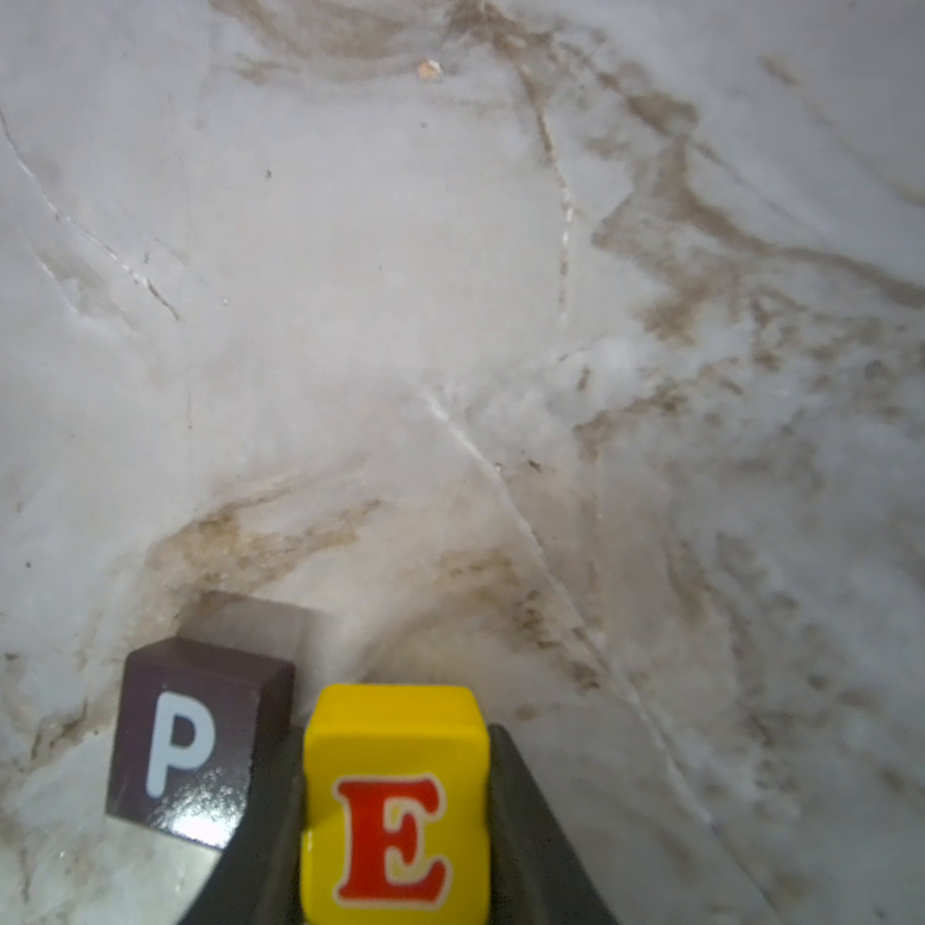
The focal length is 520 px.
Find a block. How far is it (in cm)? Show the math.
Pixel: (395, 839)
Opposite edges: (306, 805), (486, 805)
Apparent size = 486 - 306 = 180 px
True size: about 2.7 cm
Distance = focal length * true size / apparent size = 520 * 2.7 / 180 = 7.8 cm
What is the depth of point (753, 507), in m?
0.09
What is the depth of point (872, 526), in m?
0.09
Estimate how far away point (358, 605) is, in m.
0.11
